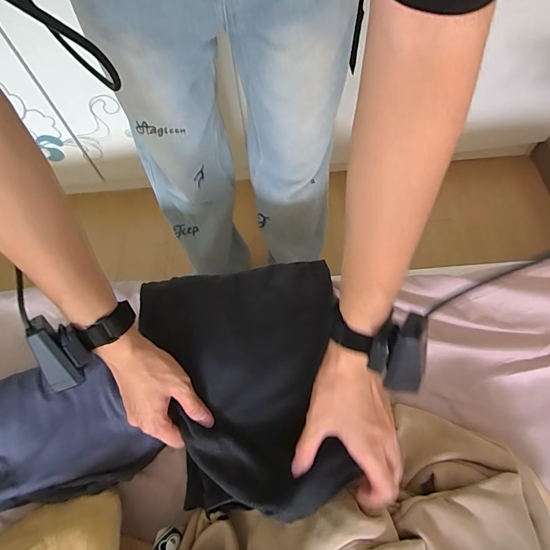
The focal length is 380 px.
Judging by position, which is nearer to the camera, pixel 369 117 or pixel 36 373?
pixel 369 117

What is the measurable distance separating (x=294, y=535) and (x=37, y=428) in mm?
319

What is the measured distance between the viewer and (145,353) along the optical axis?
0.39m

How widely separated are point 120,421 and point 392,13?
492 mm

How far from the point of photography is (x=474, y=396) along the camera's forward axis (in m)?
0.50

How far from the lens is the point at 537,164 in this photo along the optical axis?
117.4 centimetres

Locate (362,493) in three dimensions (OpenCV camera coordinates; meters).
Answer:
(0.086, 0.215, 0.375)

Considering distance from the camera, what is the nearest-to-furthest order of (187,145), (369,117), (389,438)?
(369,117) → (389,438) → (187,145)

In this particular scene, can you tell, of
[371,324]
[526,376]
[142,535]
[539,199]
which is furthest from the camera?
[539,199]

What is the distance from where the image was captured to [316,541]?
0.37 metres

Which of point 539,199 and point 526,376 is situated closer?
point 526,376

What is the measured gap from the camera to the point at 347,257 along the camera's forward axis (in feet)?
1.05

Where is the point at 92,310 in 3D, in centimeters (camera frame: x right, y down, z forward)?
(-16.8, 3.2, 35.1)

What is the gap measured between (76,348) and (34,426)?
0.616 feet

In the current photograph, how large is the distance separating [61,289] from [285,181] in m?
0.44

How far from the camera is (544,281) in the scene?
1.790ft

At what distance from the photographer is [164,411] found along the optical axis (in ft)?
1.32

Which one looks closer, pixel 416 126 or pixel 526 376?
pixel 416 126

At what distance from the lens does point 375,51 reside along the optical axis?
0.813 feet

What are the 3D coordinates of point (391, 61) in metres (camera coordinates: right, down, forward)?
(0.071, -0.130, 0.234)

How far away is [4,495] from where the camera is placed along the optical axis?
42.9 centimetres

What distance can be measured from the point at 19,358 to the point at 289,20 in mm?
575

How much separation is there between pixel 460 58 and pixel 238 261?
76.9cm
